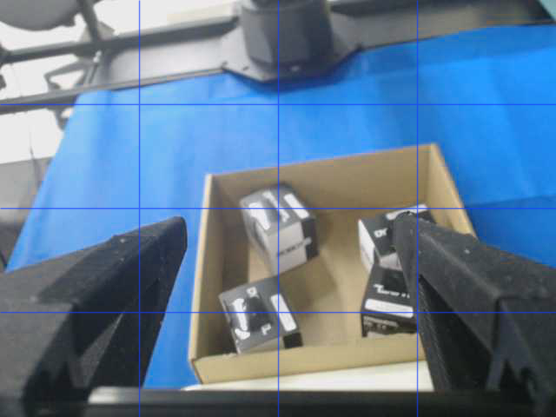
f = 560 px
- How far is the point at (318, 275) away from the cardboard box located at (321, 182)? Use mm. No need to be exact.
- around 95 mm
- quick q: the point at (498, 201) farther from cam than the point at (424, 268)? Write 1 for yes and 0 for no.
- 1
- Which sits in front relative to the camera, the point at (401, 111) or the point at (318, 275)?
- the point at (318, 275)
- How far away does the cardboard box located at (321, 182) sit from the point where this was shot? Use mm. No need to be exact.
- around 550 mm
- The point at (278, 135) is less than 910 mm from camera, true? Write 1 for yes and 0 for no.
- 1
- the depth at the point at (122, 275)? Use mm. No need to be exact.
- around 107 mm
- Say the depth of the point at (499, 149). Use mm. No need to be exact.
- around 606 mm
